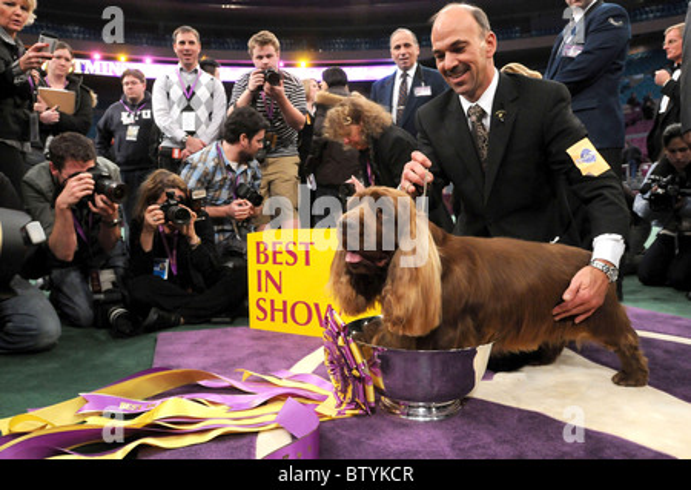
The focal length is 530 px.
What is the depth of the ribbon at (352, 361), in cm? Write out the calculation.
Opposite edges: (330, 306), (356, 415)
Actual size ≈ 35.9 cm
Apparent size = √((356 - 330)² + (415 - 306)²) = 112 px
Distance from the camera = focal length × actual size / apparent size = 530 × 35.9 / 112 = 169.9 cm
